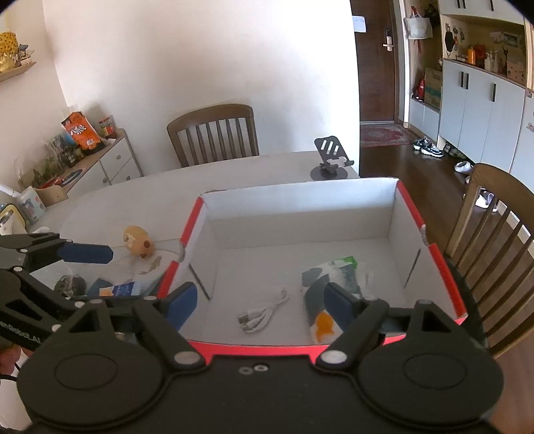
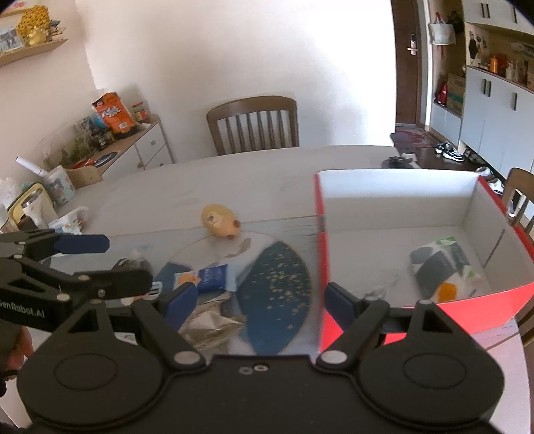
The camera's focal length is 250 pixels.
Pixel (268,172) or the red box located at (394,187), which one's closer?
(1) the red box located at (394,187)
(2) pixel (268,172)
(1)

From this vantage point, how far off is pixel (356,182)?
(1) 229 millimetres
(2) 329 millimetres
(2)

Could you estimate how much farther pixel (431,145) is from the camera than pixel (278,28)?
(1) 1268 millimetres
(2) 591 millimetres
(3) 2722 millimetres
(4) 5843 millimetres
(1)

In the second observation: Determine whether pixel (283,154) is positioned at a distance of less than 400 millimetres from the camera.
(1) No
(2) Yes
(1)

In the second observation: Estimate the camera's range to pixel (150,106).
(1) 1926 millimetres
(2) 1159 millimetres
(2)

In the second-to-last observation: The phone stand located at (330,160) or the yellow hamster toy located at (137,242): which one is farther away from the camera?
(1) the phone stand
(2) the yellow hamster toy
(1)

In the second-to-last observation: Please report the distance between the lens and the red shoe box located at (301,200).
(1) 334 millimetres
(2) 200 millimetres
(1)

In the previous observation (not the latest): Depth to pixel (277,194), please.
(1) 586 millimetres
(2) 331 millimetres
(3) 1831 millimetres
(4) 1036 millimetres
(2)

